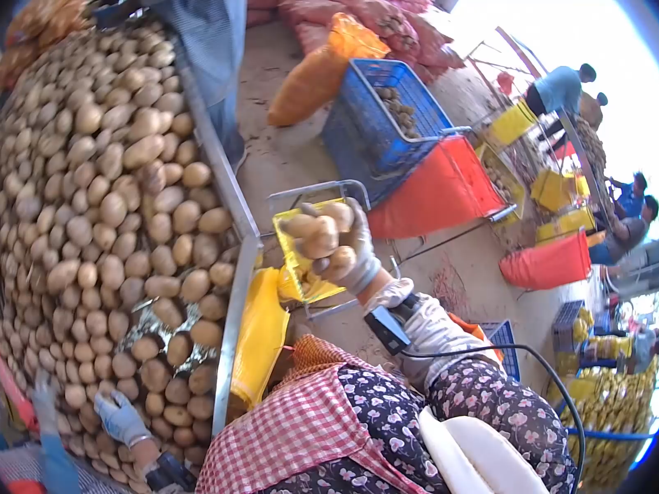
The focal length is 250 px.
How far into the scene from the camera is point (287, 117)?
136.2 centimetres

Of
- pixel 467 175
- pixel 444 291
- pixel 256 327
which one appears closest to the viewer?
pixel 256 327

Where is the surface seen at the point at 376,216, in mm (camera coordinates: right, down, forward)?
(262, -166, 1382)

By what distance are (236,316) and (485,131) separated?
7.208 feet

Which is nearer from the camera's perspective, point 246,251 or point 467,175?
point 246,251

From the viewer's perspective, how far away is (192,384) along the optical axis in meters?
0.357

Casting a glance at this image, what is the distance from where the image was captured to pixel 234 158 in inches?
43.34

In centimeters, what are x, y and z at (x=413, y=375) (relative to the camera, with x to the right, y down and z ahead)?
(12.7, 18.7, 32.3)

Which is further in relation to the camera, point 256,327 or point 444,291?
point 444,291

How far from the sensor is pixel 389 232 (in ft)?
4.358

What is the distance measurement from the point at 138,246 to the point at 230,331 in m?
0.253

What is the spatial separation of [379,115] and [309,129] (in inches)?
25.15

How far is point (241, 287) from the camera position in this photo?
0.400 m

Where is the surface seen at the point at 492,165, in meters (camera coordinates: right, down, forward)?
(1.237, -0.617, 1.550)

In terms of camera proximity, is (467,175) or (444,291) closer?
(467,175)

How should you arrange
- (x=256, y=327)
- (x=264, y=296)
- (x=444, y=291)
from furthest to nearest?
1. (x=444, y=291)
2. (x=264, y=296)
3. (x=256, y=327)

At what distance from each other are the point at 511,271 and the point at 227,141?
1988 mm

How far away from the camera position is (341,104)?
3.716 feet

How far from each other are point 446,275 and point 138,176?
5.155ft

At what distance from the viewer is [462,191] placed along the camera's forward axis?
0.782m

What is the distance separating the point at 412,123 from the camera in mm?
1161

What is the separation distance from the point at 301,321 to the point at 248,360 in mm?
702

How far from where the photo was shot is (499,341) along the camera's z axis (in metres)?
1.220
